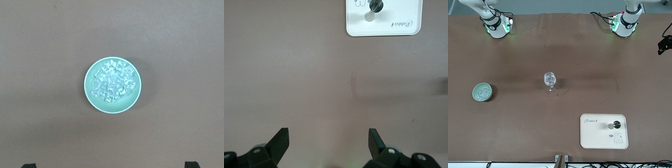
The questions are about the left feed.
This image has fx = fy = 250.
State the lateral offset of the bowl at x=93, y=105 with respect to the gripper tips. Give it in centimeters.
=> Best guess: 6.8 cm left.
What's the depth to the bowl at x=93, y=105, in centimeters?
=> Somewhere near 59.4 cm.
